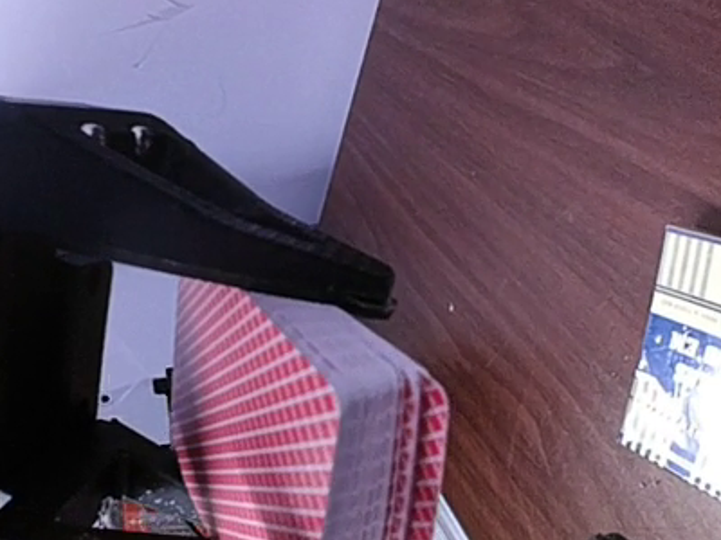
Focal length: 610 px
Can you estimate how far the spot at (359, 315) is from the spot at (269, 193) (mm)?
491mm.

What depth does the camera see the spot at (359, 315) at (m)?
0.111m.

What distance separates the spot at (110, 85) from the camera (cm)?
47.2cm.

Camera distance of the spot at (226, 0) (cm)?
46.4cm.

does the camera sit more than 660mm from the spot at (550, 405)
No.

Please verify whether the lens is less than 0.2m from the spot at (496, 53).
No.

